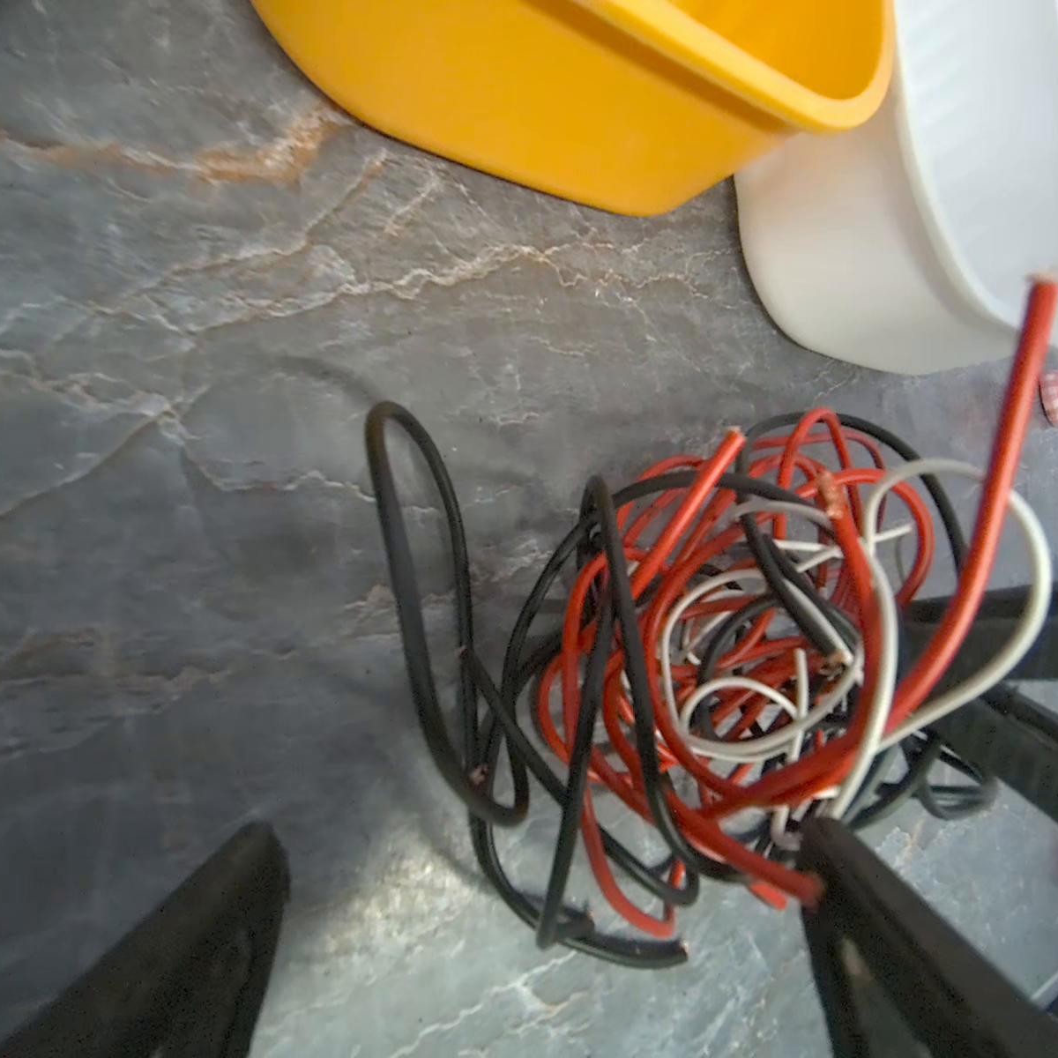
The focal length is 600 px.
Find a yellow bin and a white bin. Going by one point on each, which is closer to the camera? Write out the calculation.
Yellow bin: at (614, 104), depth ≈ 12.5 cm
White bin: at (901, 222), depth ≈ 16.5 cm
Compare the depths: 12.5 < 16.5
Answer: yellow bin
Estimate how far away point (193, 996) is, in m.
0.074
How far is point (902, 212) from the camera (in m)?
0.164
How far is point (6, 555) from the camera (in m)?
0.098
